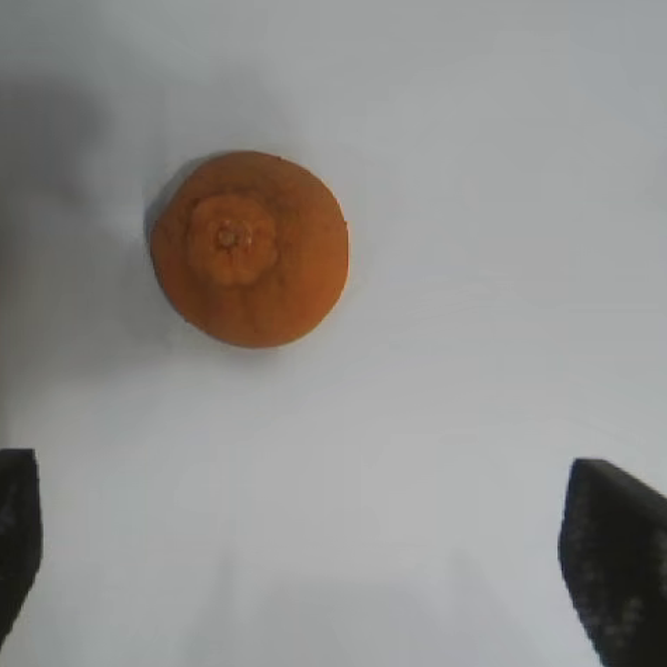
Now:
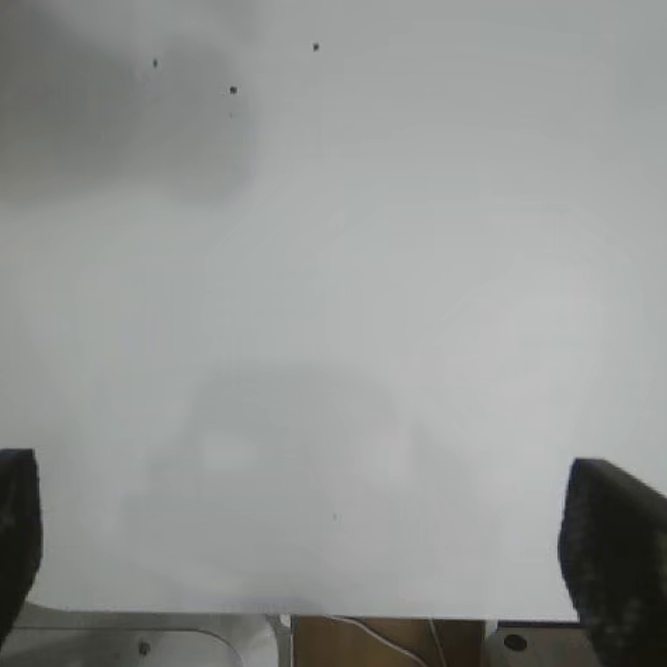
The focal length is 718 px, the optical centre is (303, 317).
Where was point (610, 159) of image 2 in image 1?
hidden
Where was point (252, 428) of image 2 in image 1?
out of view
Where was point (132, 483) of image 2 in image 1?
out of view
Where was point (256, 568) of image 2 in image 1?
out of view
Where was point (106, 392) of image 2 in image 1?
out of view
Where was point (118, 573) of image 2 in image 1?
out of view
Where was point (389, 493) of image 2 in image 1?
out of view
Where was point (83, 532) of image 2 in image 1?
out of view
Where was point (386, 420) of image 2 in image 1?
out of view
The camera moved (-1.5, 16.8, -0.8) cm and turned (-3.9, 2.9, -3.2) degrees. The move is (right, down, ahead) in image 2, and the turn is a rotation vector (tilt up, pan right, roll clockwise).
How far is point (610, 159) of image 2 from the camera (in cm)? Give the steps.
In image 1: hidden, so can't triangulate
Depth ≈ 35.6 cm
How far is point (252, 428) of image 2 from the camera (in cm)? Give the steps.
In image 1: out of view, so can't triangulate
Depth ≈ 36.8 cm
